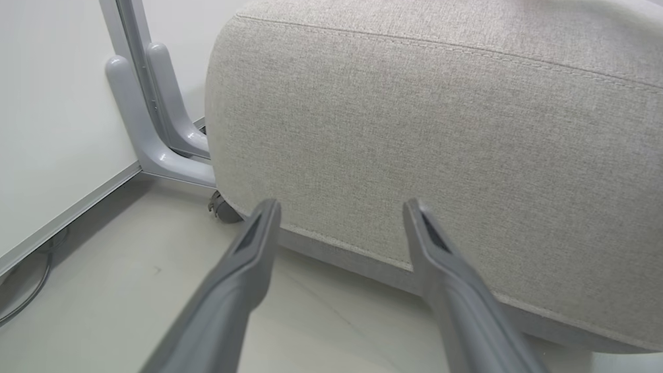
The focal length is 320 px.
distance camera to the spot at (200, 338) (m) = 0.06
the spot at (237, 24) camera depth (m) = 0.31
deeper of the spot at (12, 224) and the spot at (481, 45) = spot at (12, 224)
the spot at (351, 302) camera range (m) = 0.43
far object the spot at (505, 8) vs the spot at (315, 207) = spot at (315, 207)
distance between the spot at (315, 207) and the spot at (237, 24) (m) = 0.19
